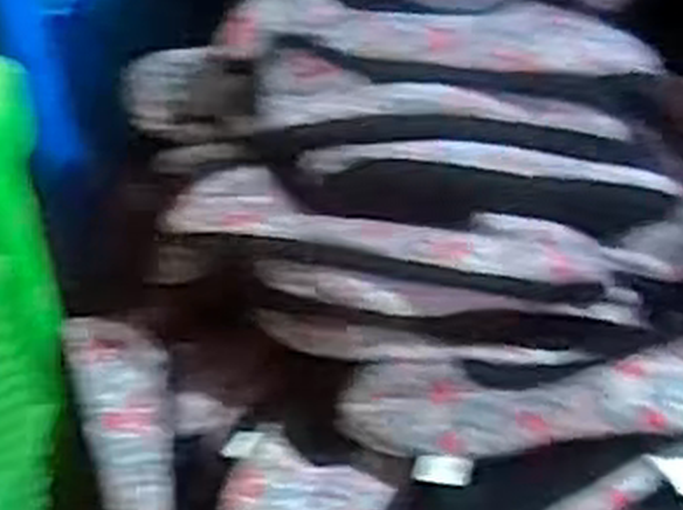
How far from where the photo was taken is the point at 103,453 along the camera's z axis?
78.1 centimetres

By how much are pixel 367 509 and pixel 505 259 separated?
0.177 metres

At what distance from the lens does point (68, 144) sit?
0.933 meters

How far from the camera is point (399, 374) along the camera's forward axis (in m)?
0.769

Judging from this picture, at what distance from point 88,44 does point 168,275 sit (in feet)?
0.676

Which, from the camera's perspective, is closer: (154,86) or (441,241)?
(441,241)

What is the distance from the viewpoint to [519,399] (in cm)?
73.5

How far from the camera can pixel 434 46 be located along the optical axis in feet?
2.428

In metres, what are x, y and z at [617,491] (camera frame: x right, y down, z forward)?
(0.166, 0.142, 0.724)

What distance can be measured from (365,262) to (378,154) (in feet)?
0.212

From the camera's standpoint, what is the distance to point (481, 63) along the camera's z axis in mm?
723

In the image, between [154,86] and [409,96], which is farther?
[154,86]

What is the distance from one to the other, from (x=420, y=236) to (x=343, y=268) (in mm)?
49

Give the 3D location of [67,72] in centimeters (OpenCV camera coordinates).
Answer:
(-20.4, -13.6, 91.2)

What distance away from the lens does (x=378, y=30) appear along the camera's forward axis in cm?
74.8

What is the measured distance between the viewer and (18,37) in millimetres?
861

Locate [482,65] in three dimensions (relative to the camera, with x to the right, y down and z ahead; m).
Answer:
(0.084, -0.112, 0.723)

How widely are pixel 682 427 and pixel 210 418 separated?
31.9 cm

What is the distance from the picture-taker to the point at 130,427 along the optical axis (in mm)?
793

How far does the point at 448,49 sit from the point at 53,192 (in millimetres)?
354
